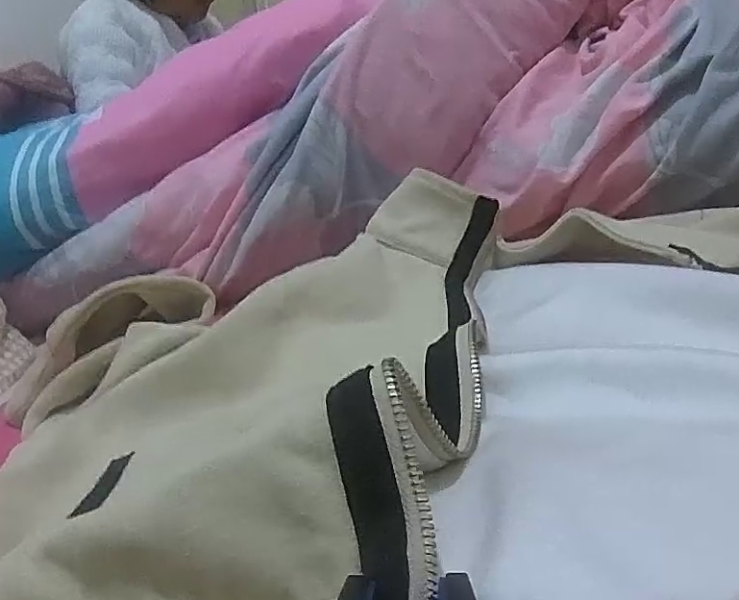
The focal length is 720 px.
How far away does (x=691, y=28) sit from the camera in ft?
1.593

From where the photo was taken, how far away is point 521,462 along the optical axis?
8.46 inches

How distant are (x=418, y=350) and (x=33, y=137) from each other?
57.7cm

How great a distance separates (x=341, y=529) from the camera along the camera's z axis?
15.8 centimetres

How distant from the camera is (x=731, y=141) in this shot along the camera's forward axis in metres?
0.425

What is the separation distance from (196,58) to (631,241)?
514 millimetres

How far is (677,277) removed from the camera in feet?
0.994

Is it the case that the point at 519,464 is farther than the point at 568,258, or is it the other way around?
the point at 568,258

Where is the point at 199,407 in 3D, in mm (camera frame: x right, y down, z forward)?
(-87, 53, 357)

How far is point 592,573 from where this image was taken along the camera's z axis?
15.0 centimetres

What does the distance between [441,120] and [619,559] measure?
455mm

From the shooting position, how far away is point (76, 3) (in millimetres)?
1848

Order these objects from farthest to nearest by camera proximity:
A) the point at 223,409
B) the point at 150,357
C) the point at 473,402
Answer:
the point at 150,357 > the point at 223,409 > the point at 473,402

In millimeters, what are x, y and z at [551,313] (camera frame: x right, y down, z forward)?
(87, 5, 339)

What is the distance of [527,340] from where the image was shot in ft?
1.034

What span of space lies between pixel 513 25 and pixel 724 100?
0.203 m

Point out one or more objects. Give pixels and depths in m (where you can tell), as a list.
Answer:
- person [139,23]: 1.090 m
- metal zipper [418,494]

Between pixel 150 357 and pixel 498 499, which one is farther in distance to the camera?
pixel 150 357
